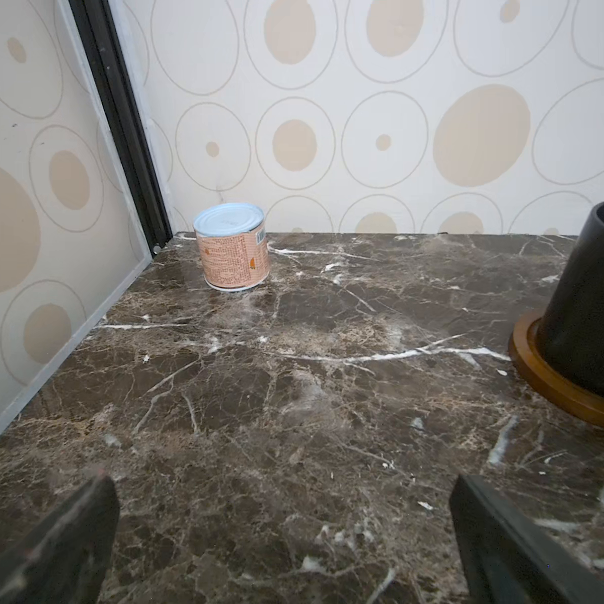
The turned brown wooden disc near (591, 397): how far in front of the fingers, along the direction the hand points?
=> 11 centimetres
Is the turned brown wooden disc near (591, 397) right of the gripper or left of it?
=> Right
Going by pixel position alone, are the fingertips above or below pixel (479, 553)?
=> Above
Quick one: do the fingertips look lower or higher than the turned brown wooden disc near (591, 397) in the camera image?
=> Lower
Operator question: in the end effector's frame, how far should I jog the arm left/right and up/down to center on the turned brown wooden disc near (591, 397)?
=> 20 centimetres to the right and 6 centimetres down
